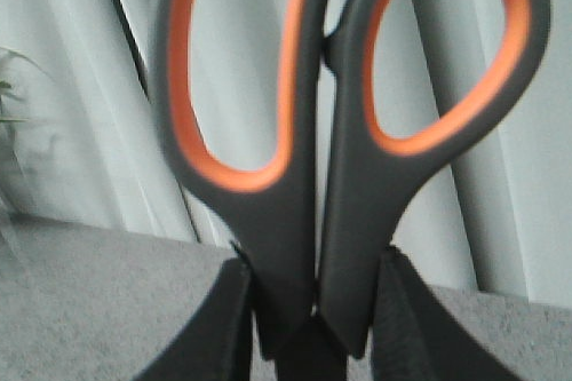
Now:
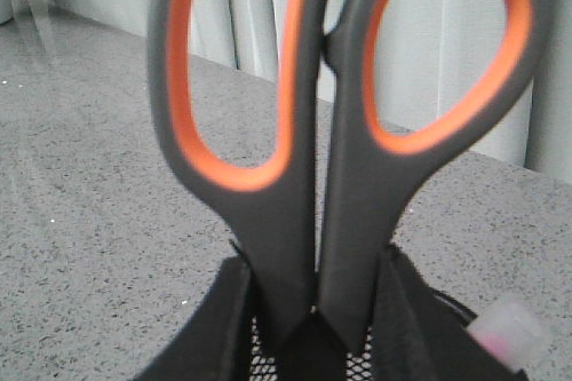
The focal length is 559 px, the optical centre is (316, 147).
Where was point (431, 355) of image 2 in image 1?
on the gripper
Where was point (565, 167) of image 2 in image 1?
[512, 282]
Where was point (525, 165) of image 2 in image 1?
[478, 287]
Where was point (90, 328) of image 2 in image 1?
out of view
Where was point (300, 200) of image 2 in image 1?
moved
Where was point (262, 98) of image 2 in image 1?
hidden
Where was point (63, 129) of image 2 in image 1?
[35, 355]
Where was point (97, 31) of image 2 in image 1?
[59, 230]
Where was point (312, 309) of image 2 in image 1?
moved
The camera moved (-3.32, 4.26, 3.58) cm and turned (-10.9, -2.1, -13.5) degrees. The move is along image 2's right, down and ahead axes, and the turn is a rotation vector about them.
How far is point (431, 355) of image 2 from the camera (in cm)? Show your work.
In image 1: it moves with the camera, so can't triangulate
Depth ≈ 7.7 cm
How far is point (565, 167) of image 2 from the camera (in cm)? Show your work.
In image 1: (512, 282)
Lens distortion: small
With the camera's turn undone = (512, 282) rotated by (10.9, 2.1, 13.5) degrees = (504, 218)
Disparity in x = 504 - 565 = -61 px
Pixels from centre = 504 - 316 = 188 px
Depth = (focal length · move right - pixels from centre · move ahead) / disparity = (559 · (-3.32) - 188 · 3.58) / (-61) = (-1855.88 - 673.04) / (-61) = -2528.92 / (-61) = 41.5 cm
